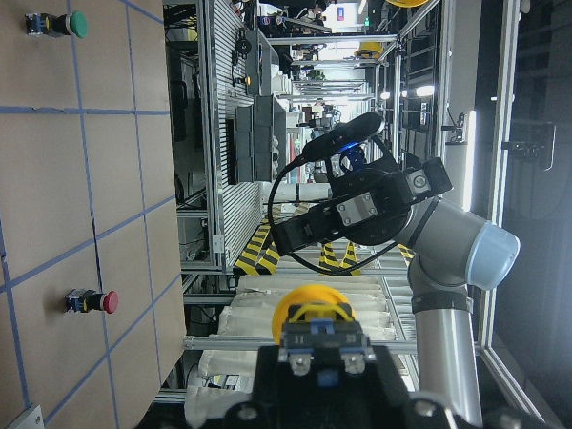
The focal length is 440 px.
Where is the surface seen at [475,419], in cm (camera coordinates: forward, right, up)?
(52.9, 22.7, -24.7)

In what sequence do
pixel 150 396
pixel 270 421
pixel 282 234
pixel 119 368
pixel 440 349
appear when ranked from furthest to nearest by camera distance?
1. pixel 150 396
2. pixel 119 368
3. pixel 440 349
4. pixel 282 234
5. pixel 270 421

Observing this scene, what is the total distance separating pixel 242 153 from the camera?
6.841ft

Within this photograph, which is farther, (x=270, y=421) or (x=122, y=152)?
(x=122, y=152)

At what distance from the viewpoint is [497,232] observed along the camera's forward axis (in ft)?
1.627

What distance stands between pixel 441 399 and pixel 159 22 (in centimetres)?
110.4

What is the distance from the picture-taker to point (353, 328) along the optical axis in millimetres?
155

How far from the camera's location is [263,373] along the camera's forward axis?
136 millimetres

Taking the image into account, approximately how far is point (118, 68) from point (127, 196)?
277 millimetres

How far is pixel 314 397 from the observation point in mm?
133

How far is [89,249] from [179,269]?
0.531 meters

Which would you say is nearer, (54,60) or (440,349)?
(440,349)

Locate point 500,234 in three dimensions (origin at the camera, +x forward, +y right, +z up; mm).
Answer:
(495, 241, -23)

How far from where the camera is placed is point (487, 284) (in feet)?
1.655

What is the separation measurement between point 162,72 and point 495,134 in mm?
940

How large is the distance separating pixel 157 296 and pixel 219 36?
1.219m

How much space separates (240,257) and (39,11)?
1.708 m

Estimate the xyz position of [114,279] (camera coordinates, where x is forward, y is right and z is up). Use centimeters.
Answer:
(93.4, -36.1, -13.8)

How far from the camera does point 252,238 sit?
2615 millimetres

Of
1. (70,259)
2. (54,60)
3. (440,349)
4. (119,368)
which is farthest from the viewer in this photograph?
(119,368)

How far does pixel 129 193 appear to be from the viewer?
1.000 meters

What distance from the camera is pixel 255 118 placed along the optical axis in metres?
2.059

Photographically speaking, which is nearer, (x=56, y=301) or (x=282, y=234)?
(x=282, y=234)
